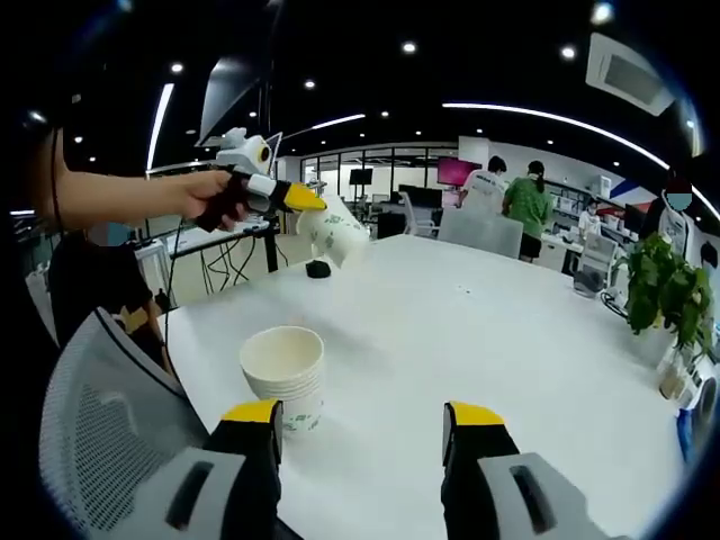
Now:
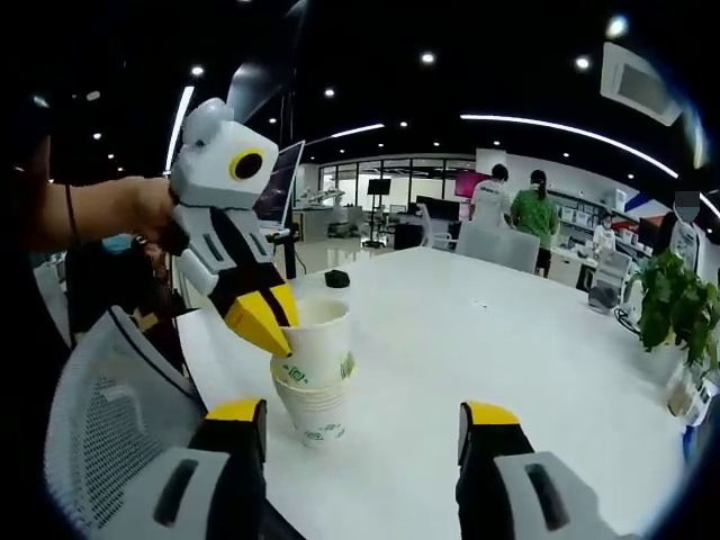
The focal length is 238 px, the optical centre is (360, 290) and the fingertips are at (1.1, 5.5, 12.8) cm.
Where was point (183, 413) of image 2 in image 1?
[172, 412]
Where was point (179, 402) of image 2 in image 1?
[167, 401]
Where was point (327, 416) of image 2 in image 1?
[297, 406]
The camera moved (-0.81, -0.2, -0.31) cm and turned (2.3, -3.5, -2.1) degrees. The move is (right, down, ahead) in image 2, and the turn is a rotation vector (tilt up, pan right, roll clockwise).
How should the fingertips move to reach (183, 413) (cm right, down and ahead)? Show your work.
In image 1: (172, 412)
Lens distortion: too large to triangulate
Depth ≈ 19.4 cm
Right of the camera ≈ -20.8 cm
Down from the camera ≈ 14.6 cm
Offset = (right, down, depth) - fingertips = (-20.8, 14.6, 19.4) - (1.1, 5.5, 12.8) = (-21.9, 9.1, 6.6) cm
Would closing now pinch that exact spot? no
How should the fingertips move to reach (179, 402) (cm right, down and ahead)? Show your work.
In image 1: (167, 401)
Lens distortion: too large to triangulate
Depth ≈ 20.0 cm
Right of the camera ≈ -21.8 cm
Down from the camera ≈ 13.5 cm
Offset = (right, down, depth) - fingertips = (-21.8, 13.5, 20.0) - (1.1, 5.5, 12.8) = (-22.9, 8.0, 7.2) cm
Would closing now pinch that exact spot? no
